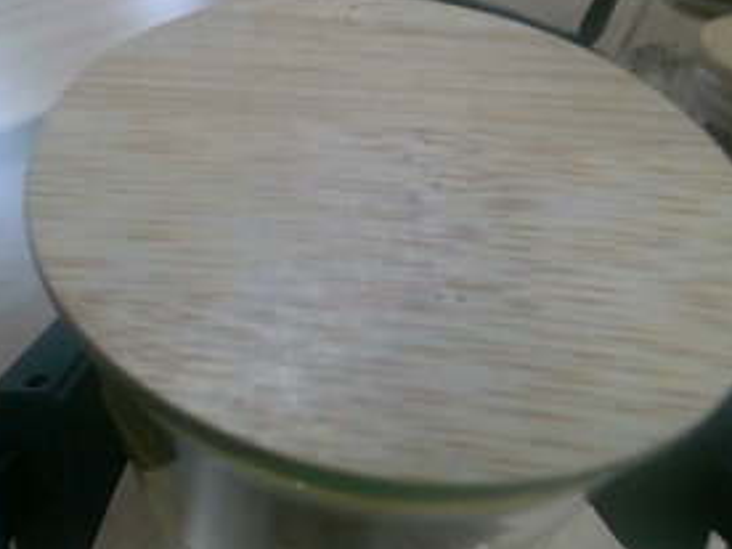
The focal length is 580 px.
How far off is the spot at pixel (730, 94) from whoever took this picture, in m? Digits only.
=> 0.177
The spot at pixel (19, 250) is less than 0.09 meters from camera, true? (Y/N)
=> N
Work out how far the spot at pixel (27, 470) is from the camera's viewpoint. (Unit: m) Digits only.
=> 0.064
